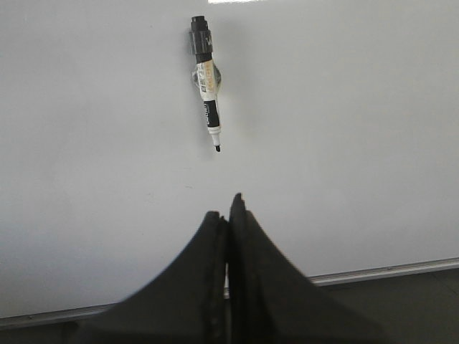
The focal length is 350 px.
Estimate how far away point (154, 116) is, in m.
0.38
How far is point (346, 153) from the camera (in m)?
0.42
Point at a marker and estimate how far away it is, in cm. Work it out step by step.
Pixel: (199, 34)
Opposite edges: (197, 17), (217, 151)
Apparent span = sqrt((217 - 197)**2 + (151 - 17)**2) = 135 px
True span ~ 13.4 cm
Depth = focal length * true span / apparent span = 350 * 13.4 / 135 = 34.7 cm
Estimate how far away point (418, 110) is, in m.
0.41
